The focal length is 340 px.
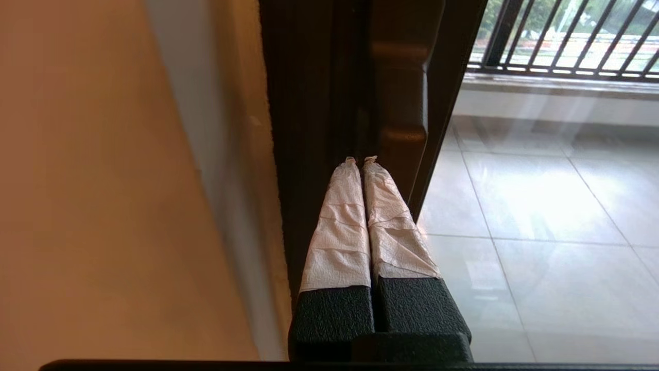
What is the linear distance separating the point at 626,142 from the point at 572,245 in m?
0.926

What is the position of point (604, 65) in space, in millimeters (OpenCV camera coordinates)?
(1485, -677, 1795)

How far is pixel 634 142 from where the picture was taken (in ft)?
6.137

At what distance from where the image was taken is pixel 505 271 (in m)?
1.324

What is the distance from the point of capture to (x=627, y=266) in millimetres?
1355

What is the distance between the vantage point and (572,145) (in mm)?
1861

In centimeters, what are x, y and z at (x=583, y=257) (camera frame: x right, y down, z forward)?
(105.1, 27.5, 137.7)

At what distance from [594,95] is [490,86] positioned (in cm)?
54.1

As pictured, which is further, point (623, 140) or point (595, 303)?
point (623, 140)

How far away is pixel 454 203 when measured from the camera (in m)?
1.568

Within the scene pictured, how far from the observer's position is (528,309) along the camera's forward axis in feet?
3.996

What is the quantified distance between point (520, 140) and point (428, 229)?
0.882 meters

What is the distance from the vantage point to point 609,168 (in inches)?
68.68

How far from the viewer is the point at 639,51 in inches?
68.69

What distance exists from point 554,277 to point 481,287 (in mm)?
309

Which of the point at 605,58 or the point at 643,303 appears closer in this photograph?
the point at 643,303

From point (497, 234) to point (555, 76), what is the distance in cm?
104.0

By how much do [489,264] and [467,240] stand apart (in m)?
0.131

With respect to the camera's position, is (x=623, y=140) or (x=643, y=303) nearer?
(x=643, y=303)

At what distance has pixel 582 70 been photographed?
71.35 inches

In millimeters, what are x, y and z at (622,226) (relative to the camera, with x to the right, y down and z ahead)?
(1313, 159, 1490)
